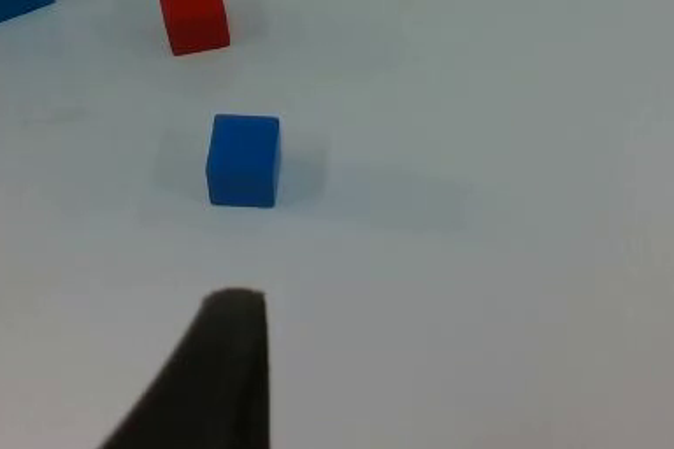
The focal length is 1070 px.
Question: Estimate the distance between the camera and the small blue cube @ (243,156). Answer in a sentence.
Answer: It's roughly 44.4 cm from the lens.

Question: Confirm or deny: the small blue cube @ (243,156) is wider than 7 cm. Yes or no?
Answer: no

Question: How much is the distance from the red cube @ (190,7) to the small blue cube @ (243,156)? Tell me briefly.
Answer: 9.1 cm

